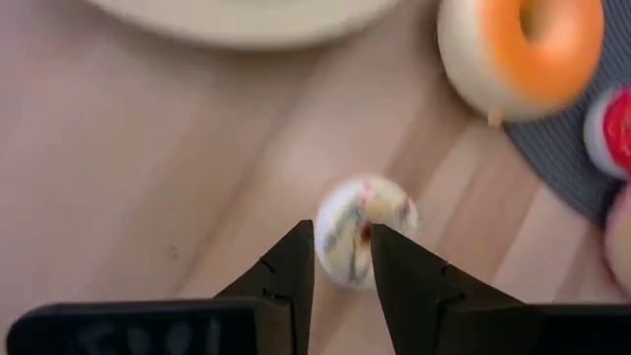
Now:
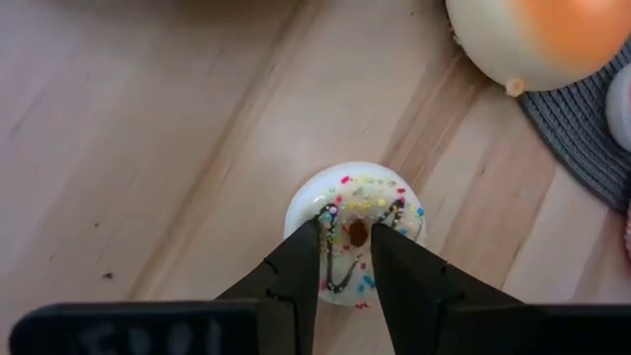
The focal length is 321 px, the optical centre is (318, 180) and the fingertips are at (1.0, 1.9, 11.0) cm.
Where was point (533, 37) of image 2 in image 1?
[507, 81]
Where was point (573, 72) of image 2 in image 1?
[543, 106]
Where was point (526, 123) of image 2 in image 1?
[512, 148]
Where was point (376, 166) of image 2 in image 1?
[380, 179]
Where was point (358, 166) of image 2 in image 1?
[366, 178]
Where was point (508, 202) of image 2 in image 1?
[495, 212]
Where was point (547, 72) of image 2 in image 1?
[521, 108]
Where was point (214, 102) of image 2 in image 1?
[253, 126]
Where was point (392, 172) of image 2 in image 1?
[395, 184]
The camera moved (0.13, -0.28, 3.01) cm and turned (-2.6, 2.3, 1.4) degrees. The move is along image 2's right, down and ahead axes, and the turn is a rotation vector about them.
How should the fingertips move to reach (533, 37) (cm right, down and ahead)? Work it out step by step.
Same point in image 1: (507, 81)
Lens distortion: small
Without the rotation = (507, 81) rotated by (2.6, -2.3, -1.4) degrees = (490, 63)
Parallax in x = 490 - 533 = -43 px
Pixels from centre = 490 - 318 = 172 px
Depth = (focal length * move right - pixels from centre * move ahead) / parallax = (321 * 0.13 - 172 * 3.01) / (-43) = (41.73 - 517.72) / (-43) = -475.99 / (-43) = 11.1 cm
Right of the camera ≈ 7.6 cm
Down from the camera ≈ -5.0 cm
Offset = (right, down, depth) - fingertips = (7.6, -5.0, 11.1) - (1.0, 1.9, 11.0) = (6.6, -6.9, 0.1) cm
Would closing now pinch that exact spot? no
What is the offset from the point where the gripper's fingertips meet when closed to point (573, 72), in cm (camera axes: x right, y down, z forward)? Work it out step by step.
Same point in image 1: (543, 106)
Lens distortion: small
Without the rotation = (543, 106) rotated by (2.6, -2.3, -1.4) degrees = (525, 87)
Parallax in x = 525 - 573 = -48 px
Pixels from centre = 525 - 318 = 207 px
Depth = (focal length * move right - pixels from centre * move ahead) / parallax = (321 * 0.13 - 207 * 3.01) / (-48) = (41.73 - 623.07) / (-48) = -581.34 / (-48) = 12.1 cm
Right of the camera ≈ 9.8 cm
Down from the camera ≈ -4.1 cm
Offset = (right, down, depth) - fingertips = (9.8, -4.1, 12.1) - (1.0, 1.9, 11.0) = (8.8, -6.0, 1.1) cm
Would closing now pinch that exact spot? no
